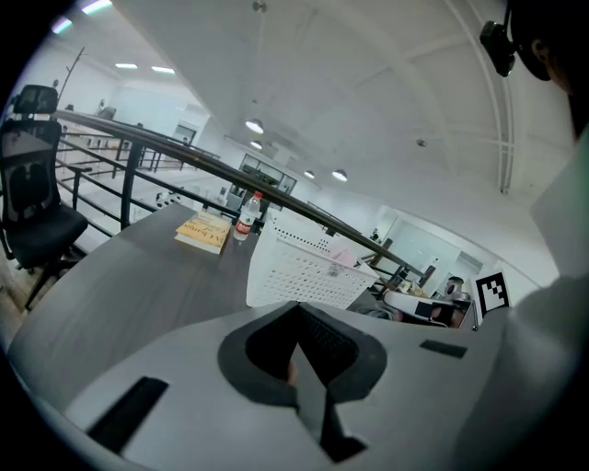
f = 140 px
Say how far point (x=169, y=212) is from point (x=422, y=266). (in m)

5.54

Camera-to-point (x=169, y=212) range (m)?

0.47

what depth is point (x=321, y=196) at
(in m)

6.18

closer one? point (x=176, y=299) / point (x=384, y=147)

point (x=176, y=299)

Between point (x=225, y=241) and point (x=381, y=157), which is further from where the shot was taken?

point (x=381, y=157)

